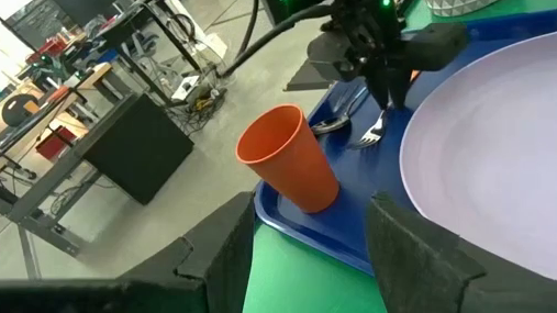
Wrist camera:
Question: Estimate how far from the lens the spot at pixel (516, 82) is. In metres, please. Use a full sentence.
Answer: Relative to the camera, the spot at pixel (516, 82) sits at a depth of 0.349 meters.

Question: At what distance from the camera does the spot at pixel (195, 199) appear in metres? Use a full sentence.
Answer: In this image, the depth of the spot at pixel (195, 199) is roughly 2.486 meters.

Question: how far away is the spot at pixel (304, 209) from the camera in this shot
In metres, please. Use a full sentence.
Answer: From where the picture was taken, the spot at pixel (304, 209) is about 0.411 meters away.

